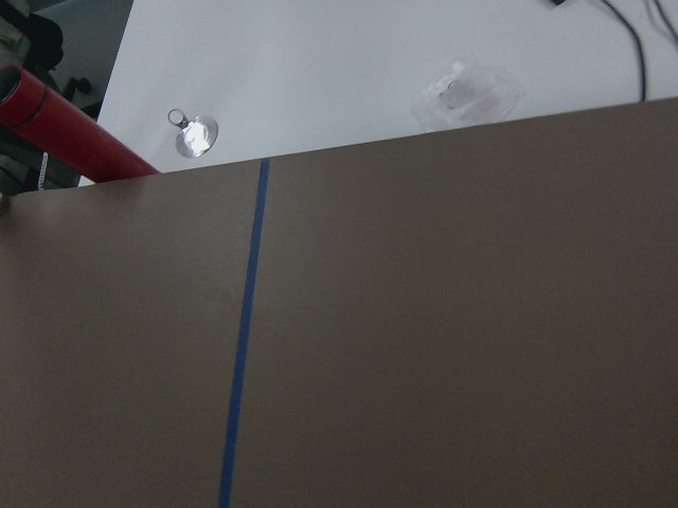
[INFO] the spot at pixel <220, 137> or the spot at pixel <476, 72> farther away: the spot at pixel <220, 137>
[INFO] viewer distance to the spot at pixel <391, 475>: 35 cm
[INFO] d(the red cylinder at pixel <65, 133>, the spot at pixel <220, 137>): 21 cm
